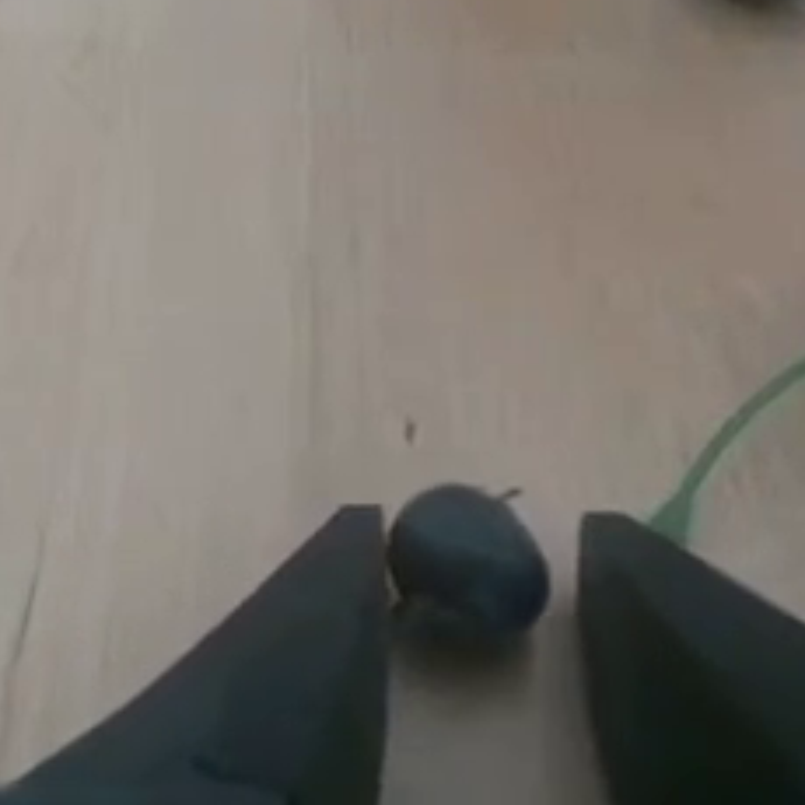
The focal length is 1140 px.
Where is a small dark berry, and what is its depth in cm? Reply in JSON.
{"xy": [467, 565], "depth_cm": 9.8}
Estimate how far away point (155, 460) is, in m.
0.118
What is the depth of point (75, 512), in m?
0.114
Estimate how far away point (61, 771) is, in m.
0.062
